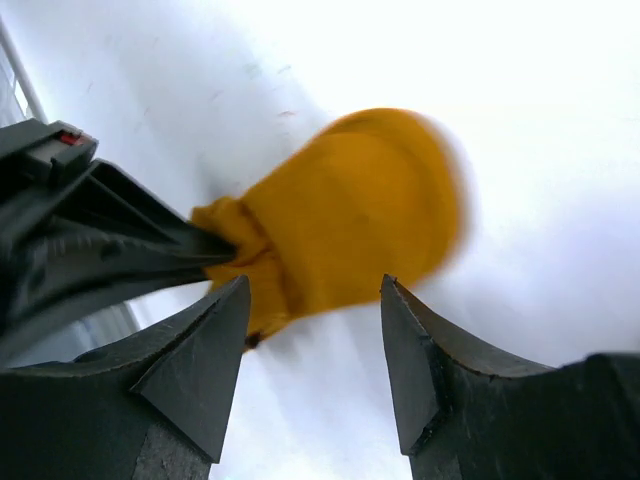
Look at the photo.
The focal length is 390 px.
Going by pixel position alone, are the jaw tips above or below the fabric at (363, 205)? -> below
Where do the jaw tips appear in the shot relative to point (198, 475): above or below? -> above
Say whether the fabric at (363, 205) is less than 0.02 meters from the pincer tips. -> no
